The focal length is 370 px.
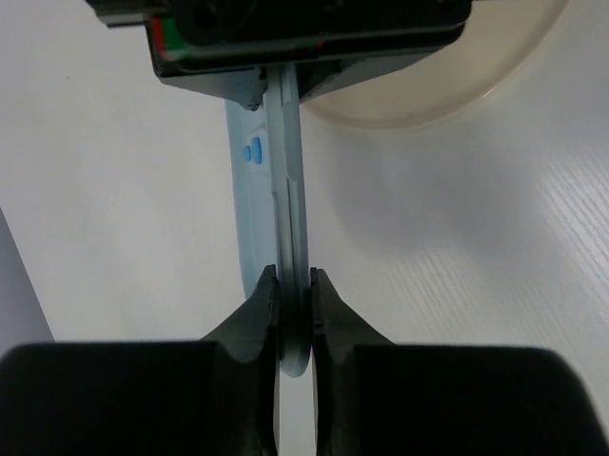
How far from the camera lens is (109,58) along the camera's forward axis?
38.8 cm

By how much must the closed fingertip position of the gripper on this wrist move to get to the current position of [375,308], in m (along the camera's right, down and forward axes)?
(0.053, 0.038, 0.125)

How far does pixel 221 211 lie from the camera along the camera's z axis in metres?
0.336

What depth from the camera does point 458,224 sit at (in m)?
0.238

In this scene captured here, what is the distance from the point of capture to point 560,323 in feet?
0.712

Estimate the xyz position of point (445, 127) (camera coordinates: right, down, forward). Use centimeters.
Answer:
(8.9, -6.6, 23.4)

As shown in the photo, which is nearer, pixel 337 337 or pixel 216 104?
pixel 337 337

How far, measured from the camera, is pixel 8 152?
52.4 cm

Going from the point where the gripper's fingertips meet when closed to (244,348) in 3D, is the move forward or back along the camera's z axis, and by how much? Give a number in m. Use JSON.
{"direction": "back", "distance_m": 0.077}

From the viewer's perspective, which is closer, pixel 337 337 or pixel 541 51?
pixel 337 337

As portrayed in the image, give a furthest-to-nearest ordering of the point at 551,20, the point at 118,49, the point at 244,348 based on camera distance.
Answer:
the point at 118,49 > the point at 551,20 > the point at 244,348

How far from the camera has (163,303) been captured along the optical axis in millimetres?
394

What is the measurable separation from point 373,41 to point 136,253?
391 millimetres

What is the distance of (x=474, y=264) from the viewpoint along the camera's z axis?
0.776 feet

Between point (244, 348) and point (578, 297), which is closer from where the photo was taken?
point (244, 348)

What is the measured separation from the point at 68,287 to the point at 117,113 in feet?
0.820

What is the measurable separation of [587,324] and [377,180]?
151 millimetres

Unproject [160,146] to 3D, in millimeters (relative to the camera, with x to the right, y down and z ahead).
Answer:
(-144, -84, 365)

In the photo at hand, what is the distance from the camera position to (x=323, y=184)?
28.2 cm

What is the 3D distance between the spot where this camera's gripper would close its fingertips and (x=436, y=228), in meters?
0.132

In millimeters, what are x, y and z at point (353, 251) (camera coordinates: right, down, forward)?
(35, 15, 277)

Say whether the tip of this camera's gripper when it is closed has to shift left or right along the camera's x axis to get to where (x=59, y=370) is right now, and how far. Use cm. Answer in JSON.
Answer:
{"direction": "left", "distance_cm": 2.0}

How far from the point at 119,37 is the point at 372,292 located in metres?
0.357

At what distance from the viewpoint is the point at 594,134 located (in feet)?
0.649

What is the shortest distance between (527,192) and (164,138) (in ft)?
1.026

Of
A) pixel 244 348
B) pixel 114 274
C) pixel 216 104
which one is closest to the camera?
pixel 244 348

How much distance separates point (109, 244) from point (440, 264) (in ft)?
1.198
